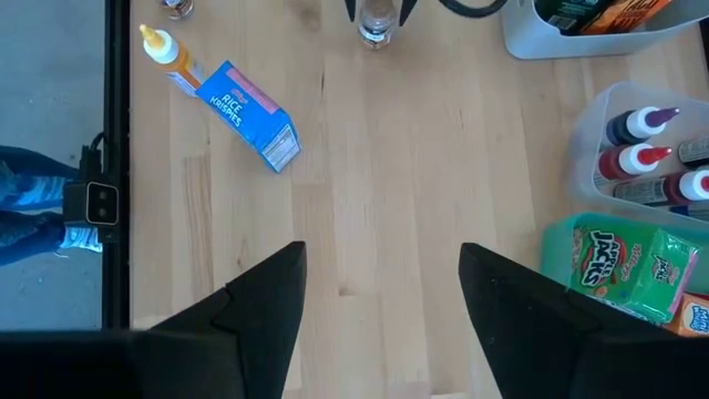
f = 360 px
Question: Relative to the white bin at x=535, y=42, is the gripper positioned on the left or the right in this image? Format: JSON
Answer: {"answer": "left"}

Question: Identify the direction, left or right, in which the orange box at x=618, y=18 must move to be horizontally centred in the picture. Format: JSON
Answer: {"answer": "left"}

